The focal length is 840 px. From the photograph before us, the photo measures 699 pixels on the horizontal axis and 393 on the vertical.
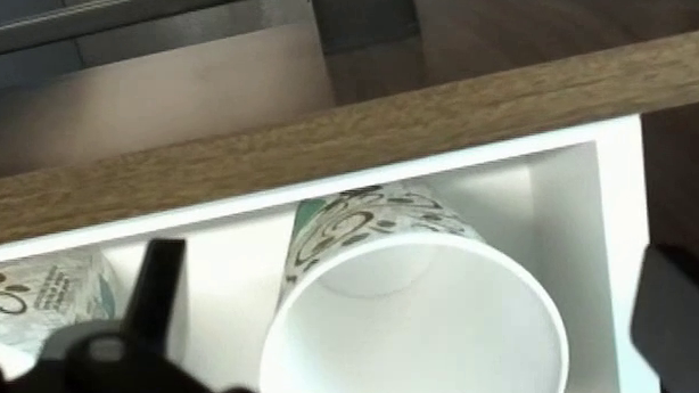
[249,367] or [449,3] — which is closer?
[449,3]

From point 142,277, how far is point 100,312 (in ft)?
0.61

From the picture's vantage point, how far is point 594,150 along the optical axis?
10.26 inches

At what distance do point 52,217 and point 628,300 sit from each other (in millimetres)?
179

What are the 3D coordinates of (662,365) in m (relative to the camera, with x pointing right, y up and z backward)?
(0.055, -0.030, -0.158)

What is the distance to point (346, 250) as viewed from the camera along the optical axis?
0.23 m

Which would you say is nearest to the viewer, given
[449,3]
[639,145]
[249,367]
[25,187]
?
[25,187]

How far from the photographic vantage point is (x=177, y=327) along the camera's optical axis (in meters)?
0.14

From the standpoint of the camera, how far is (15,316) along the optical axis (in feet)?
0.83

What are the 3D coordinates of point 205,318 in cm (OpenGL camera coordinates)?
(-6.3, -5.3, -36.0)

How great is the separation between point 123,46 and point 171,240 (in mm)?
916

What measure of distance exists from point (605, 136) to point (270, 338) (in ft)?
0.38

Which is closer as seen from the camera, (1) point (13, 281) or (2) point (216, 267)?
(1) point (13, 281)

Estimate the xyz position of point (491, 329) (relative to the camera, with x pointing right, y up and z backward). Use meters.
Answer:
(0.044, -0.042, -0.269)

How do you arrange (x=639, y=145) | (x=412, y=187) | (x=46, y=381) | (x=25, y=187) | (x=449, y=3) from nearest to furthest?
(x=46, y=381)
(x=25, y=187)
(x=639, y=145)
(x=412, y=187)
(x=449, y=3)

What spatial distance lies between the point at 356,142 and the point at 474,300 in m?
0.09

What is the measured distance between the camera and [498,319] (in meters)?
0.27

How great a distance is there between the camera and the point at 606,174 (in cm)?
26.0

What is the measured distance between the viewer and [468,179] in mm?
348

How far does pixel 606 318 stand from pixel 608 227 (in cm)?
3.6

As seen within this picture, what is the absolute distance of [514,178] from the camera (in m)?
0.35

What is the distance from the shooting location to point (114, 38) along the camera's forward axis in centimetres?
100.5

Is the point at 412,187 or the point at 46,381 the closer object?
the point at 46,381
